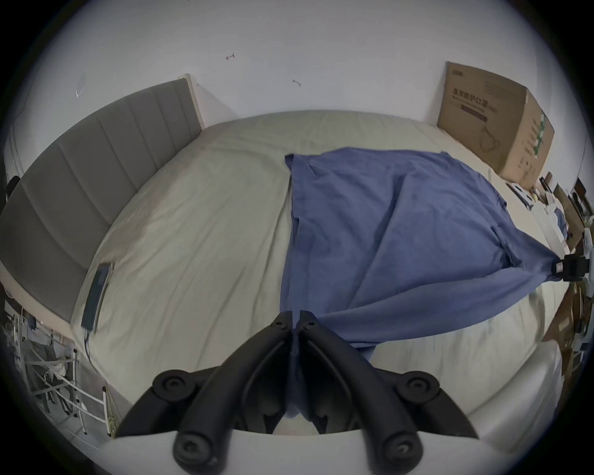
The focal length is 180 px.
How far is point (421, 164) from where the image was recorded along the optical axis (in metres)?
0.31

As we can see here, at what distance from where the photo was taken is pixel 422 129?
61.5 cm

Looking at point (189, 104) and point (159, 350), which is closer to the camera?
point (159, 350)

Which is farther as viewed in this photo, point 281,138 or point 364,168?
point 281,138

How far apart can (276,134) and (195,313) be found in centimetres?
57.1

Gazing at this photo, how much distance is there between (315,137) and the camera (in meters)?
0.48

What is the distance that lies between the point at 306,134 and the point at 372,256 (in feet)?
1.54

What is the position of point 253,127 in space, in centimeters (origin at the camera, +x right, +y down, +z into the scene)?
(-18.2, -46.3, 62.8)

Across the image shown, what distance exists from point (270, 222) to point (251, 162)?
22.3cm

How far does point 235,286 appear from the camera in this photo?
0.660ft

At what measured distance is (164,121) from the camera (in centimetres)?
49.5

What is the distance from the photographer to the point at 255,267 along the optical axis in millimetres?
216

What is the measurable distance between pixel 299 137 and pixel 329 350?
21.75 inches

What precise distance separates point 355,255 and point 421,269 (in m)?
0.09

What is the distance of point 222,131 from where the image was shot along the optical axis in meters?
0.68

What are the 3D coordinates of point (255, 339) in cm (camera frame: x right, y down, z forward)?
(-2.1, 5.0, 7.6)

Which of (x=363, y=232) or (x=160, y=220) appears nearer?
(x=363, y=232)

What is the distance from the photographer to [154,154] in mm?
488

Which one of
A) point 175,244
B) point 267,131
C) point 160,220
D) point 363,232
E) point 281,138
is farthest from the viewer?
point 267,131

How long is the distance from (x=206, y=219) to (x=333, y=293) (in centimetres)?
24.3

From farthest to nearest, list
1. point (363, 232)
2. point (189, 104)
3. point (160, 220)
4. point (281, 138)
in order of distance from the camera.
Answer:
point (189, 104) → point (281, 138) → point (160, 220) → point (363, 232)

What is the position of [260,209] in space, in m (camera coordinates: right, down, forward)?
(-0.062, -0.048, 0.285)

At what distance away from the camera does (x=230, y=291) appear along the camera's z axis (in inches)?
7.75
